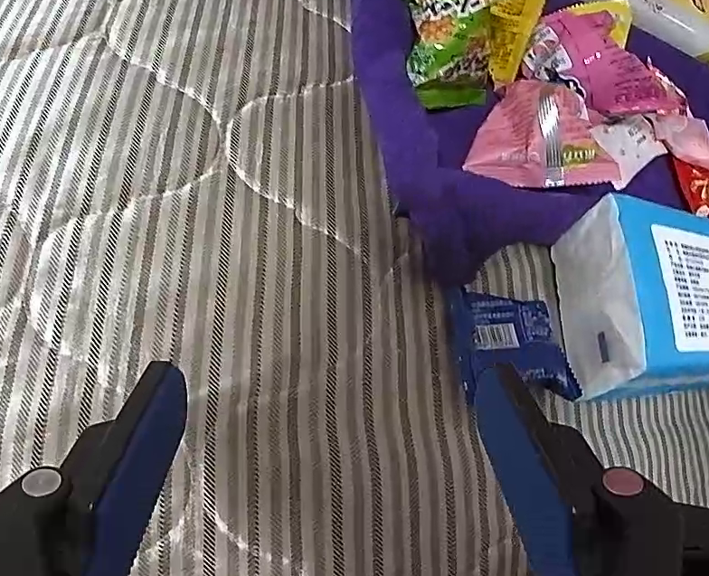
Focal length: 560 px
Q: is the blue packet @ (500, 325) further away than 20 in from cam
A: No.
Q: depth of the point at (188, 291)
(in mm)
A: 216
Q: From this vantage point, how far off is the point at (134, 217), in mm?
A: 221
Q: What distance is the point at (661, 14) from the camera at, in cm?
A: 38.5
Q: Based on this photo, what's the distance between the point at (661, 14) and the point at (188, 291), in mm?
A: 441
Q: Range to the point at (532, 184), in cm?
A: 26.3
